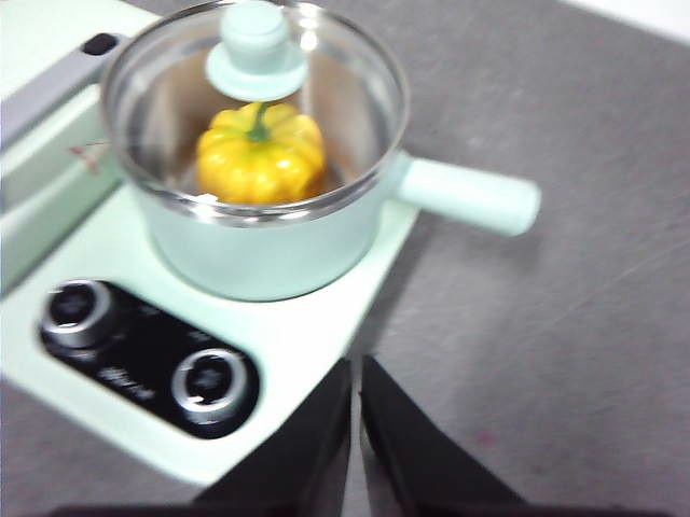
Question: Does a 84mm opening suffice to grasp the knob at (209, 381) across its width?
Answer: yes

